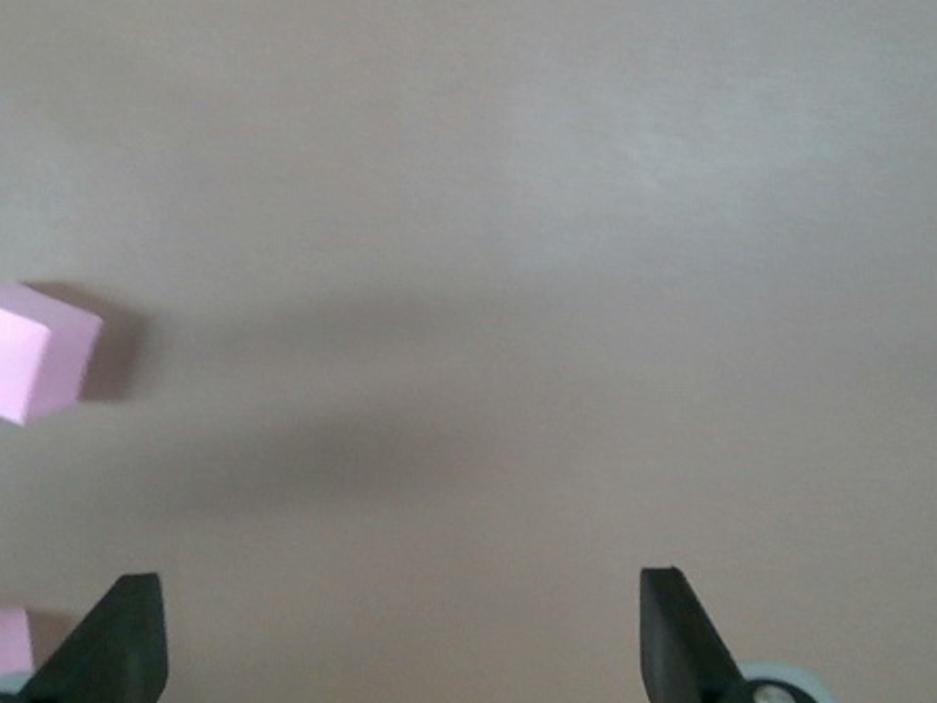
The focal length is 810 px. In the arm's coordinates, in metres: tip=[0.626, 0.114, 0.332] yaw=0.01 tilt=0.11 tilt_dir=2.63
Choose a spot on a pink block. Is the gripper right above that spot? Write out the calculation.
Pink block: pixel (15, 346)
Going straight down, the gripper lands at: (488, 349)
Error right in the picture ≈ -0.266 m
Error up in the picture ≈ 0.011 m
Picture right, in the arm's axes = (cos(yaw), sin(yaw)) = (cos(0.01), sin(0.01)) = (1.000, 0.010)
Picture up, in the arm's axes = (-sin(yaw), cos(yaw)) = (-0.010, 1.000)
Move = error right × picture right + error up × picture up = -0.266 × (1.000, 0.010) + 0.011 × (-0.010, 1.000) = (-0.266, 0.008) m
New position = tip + move = (0.626, 0.114) + (-0.266, 0.008) = (0.360, 0.122) m
Distance to move = √((-0.266)² + 0.008²) = 0.266 m
Lined up (within 0.02 m)? 0.266 ≥ 0.02, so no
